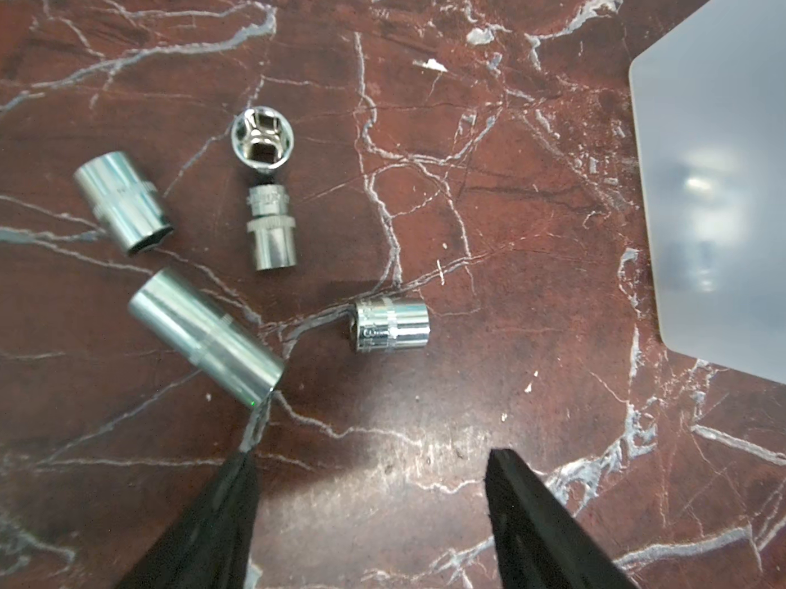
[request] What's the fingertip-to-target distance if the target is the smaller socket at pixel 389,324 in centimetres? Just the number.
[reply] 4.1
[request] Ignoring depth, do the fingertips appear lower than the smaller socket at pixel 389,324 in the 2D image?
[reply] yes
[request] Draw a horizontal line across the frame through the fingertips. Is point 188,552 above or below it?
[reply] below
